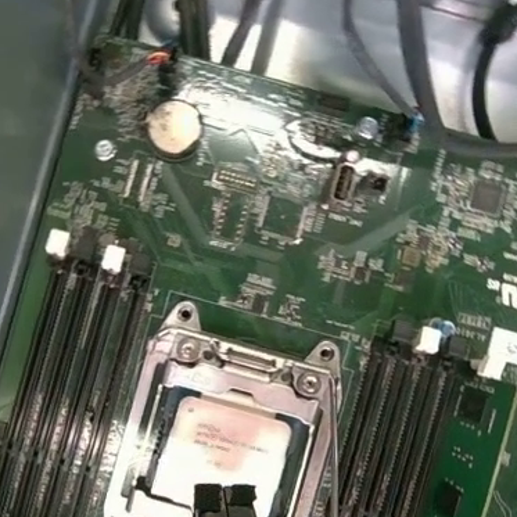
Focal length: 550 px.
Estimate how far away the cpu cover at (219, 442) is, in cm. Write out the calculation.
Actual span ≈ 7.6 cm
Edges: (129, 418), (324, 470)
Apparent span = √((324 - 129)² + (470 - 418)²) = 202 px
Depth = focal length × actual span / apparent span = 550 × 7.6 / 202 = 20.7 cm
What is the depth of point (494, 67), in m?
0.222
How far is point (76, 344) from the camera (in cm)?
20.7
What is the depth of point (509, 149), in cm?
20.0
